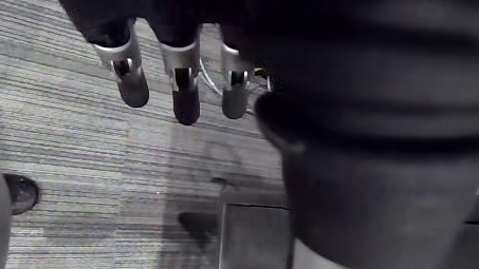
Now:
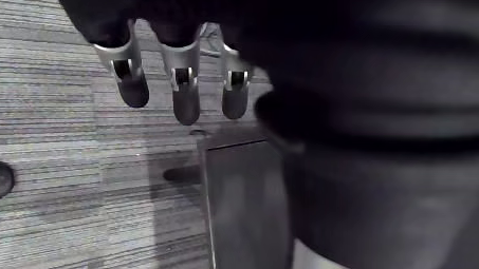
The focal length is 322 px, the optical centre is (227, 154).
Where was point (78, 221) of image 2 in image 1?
[87, 249]
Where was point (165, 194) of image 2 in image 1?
[176, 236]
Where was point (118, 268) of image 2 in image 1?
out of view
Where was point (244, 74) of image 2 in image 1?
on the gripper
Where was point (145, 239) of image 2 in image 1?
out of view
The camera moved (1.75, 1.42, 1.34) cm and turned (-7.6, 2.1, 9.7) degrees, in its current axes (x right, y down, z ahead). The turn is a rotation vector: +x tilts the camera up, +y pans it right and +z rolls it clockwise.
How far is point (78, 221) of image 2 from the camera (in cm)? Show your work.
Same point in image 1: (87, 249)
Lens distortion: small
Without the rotation = (87, 249) rotated by (7.6, -2.1, -9.7) degrees = (92, 228)
Disparity in x = 92 - 78 = 14 px
Pixels from centre = 92 - 227 = -135 px
Depth = (focal length × move right - pixels from centre × move ahead) / disparity = (322 × 1.75 - (-135) × 1.34) / 14 = (563.5 - (-180.9)) / 14 = 744.4 / 14 = 53.2 cm
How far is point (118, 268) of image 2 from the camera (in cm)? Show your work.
Same point in image 1: out of view, so can't triangulate
Estimated depth ≈ 56.7 cm
